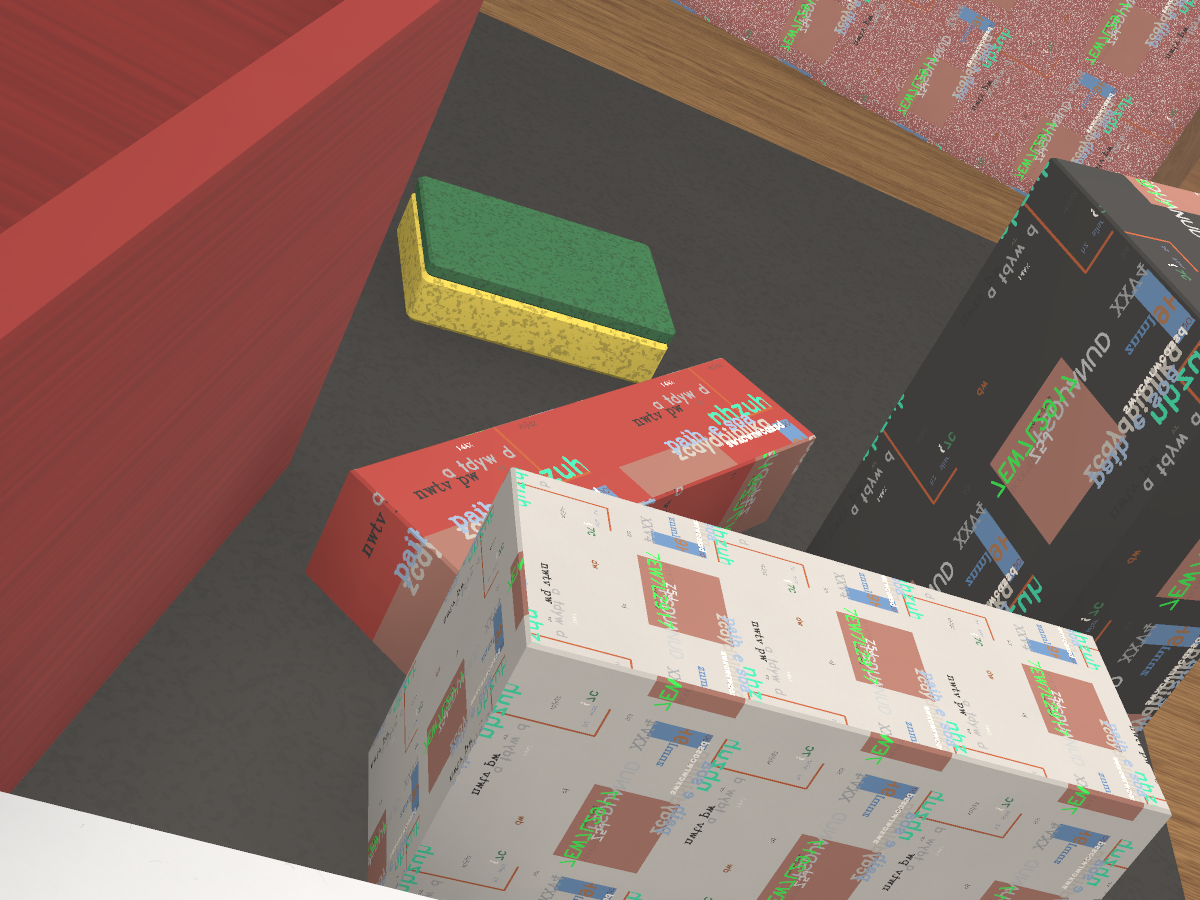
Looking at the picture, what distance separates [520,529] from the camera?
41.2 cm

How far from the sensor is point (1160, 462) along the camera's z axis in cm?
47.8

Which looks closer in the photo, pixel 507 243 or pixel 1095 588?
pixel 1095 588

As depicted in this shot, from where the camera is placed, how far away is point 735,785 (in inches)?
16.20

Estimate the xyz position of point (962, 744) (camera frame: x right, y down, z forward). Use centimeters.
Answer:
(8.0, 6.5, 41.7)

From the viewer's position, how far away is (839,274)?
0.835 meters

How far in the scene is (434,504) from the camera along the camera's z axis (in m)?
0.507

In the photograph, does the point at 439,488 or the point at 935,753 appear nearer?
the point at 935,753

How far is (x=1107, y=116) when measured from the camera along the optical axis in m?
3.075

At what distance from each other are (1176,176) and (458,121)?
242.6 centimetres

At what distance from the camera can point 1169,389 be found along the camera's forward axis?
478mm

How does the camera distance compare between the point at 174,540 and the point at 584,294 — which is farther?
the point at 584,294

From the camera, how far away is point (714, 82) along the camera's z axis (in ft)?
9.793

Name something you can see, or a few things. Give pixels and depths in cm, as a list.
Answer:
- box [740, 727]: 40.1 cm

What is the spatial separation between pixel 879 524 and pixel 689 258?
0.795ft

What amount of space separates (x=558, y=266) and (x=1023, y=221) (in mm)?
196

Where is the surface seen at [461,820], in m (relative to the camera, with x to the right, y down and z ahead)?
(-0.030, 0.080, 0.410)

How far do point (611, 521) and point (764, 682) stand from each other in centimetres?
5.2
